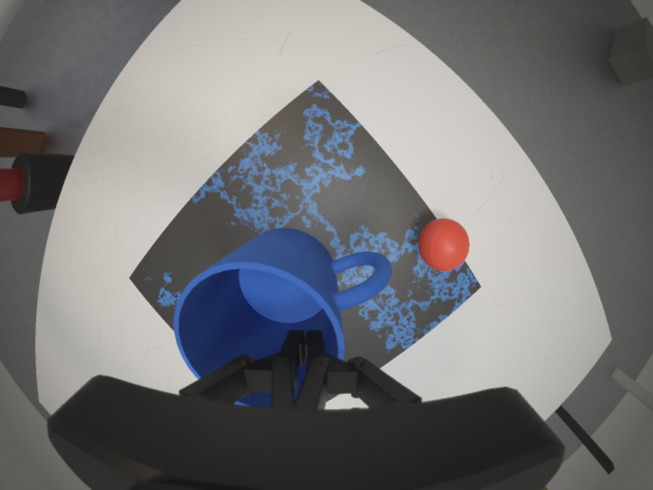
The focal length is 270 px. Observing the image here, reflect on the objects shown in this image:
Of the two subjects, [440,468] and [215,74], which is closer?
[440,468]

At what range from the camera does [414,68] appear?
0.633 ft

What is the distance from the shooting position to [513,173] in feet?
0.689

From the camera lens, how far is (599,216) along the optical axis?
105.6cm

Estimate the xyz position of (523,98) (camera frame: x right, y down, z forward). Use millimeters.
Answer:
(997, -741, 946)

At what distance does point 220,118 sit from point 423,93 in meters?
0.178

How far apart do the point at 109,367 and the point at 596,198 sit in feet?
7.150

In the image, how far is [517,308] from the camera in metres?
0.238

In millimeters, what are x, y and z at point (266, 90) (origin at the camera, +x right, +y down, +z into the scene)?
(-52, -132, 198)

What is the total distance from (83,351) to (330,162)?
428 mm

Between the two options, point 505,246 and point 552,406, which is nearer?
point 505,246

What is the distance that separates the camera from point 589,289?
23.6cm

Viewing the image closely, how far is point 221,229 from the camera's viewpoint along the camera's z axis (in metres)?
0.221

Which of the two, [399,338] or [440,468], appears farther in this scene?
[399,338]

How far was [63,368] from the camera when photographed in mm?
267

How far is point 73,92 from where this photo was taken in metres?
0.910

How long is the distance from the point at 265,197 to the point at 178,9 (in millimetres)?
242

